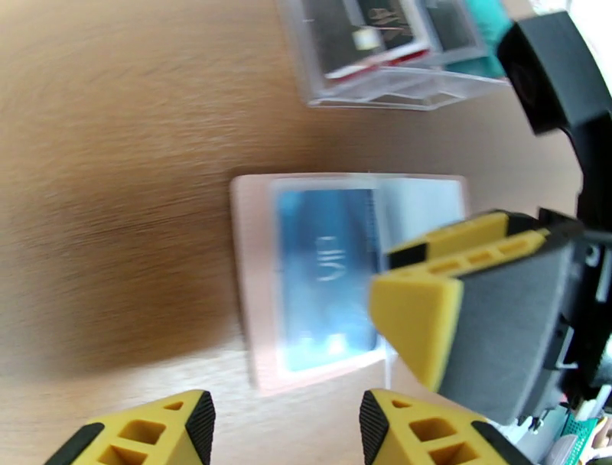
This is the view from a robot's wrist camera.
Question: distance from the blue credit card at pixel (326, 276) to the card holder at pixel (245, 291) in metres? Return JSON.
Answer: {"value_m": 0.040}

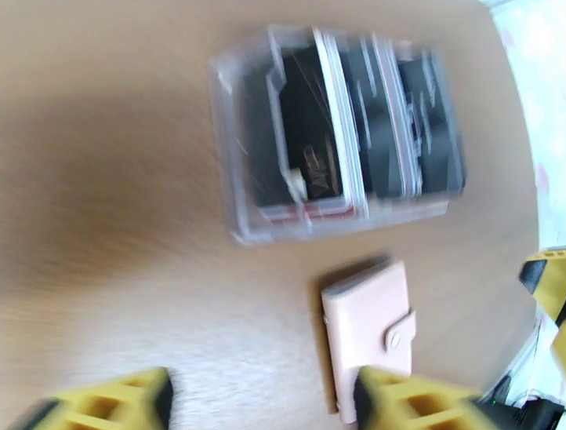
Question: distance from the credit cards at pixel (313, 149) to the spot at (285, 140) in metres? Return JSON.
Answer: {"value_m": 0.015}

